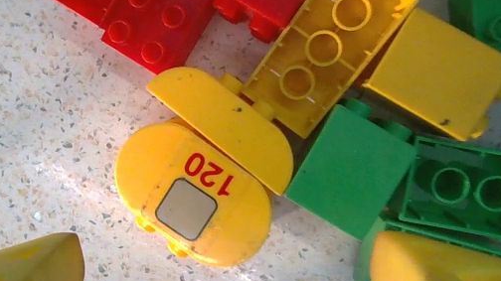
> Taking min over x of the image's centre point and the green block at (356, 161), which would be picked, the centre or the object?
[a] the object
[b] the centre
b
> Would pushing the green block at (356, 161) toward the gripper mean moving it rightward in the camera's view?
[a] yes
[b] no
b
